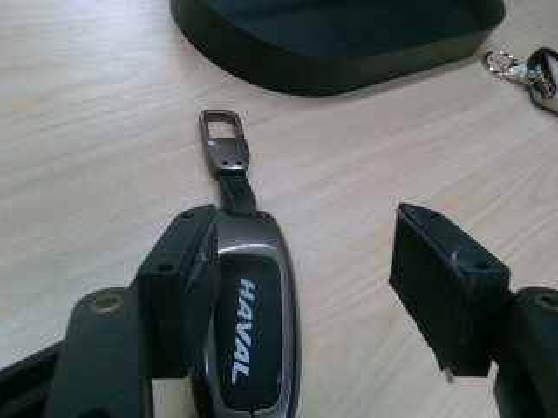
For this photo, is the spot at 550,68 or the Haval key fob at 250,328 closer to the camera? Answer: The Haval key fob at 250,328.
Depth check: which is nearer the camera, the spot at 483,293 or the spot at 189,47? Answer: The spot at 483,293.
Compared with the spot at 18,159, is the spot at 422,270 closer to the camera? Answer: Yep.
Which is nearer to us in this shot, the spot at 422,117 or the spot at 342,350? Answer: The spot at 342,350.
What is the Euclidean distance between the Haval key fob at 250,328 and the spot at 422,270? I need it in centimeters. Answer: About 6.6 cm.
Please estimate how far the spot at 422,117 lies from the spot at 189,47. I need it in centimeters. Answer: About 15.8 cm.
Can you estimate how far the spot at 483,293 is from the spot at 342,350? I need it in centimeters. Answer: About 9.6 cm.
